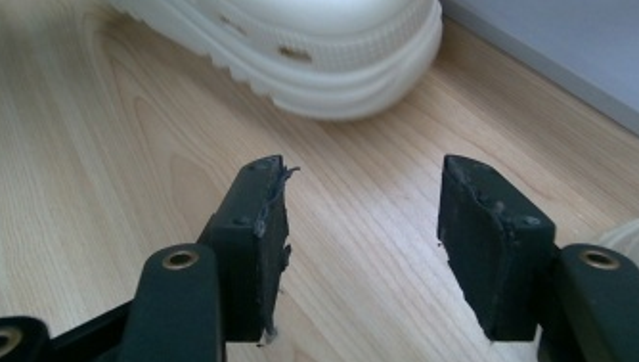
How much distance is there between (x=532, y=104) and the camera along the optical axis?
208 millimetres

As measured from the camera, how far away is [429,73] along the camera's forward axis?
23.0 centimetres

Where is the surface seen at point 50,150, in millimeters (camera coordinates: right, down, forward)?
(-166, -19, 259)

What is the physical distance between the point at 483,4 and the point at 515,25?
0.025 metres

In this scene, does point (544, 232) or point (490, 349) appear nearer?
point (544, 232)

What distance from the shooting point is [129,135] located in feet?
0.828

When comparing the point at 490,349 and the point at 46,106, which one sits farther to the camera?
the point at 46,106

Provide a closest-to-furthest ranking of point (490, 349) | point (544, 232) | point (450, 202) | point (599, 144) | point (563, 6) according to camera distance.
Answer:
point (544, 232)
point (450, 202)
point (490, 349)
point (599, 144)
point (563, 6)

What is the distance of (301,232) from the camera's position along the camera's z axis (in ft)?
0.655

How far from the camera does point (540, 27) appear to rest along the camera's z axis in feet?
0.719

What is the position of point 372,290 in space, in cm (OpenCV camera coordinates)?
(2.3, 4.7, 18.0)

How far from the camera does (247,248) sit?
7.3cm

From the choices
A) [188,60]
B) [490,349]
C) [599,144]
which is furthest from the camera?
[188,60]

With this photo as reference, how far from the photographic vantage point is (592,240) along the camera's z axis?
0.171 meters

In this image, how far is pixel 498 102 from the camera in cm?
21.2

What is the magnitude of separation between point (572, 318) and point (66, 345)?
0.075 meters

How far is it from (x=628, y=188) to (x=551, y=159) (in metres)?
0.033

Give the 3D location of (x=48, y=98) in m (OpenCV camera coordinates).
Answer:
(-0.183, -0.056, 0.283)

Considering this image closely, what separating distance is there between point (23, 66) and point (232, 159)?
7.92 inches

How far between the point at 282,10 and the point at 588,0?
7.01 inches

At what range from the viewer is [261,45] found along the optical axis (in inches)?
6.97

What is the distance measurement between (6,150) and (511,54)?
1.022ft
